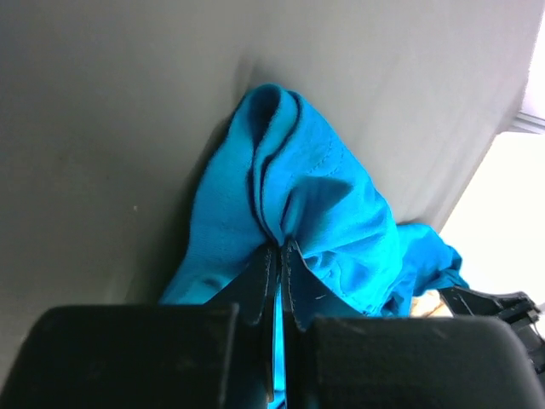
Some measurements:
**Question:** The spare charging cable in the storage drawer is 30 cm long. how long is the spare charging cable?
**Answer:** 30 cm

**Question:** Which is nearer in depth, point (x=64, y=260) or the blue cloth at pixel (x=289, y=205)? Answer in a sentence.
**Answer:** The nearer to the camera, of point (x=64, y=260) and the blue cloth at pixel (x=289, y=205), is point (x=64, y=260).

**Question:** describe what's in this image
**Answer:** Black gripper fingers are over a bunched-up bright blue cloth on a plain grey surface, with a bright white area off to the right.

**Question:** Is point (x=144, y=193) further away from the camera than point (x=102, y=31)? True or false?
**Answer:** true

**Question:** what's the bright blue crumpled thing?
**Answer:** It's a piece of soft fabric, possibly a garment.

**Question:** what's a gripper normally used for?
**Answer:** grasping and holding objects

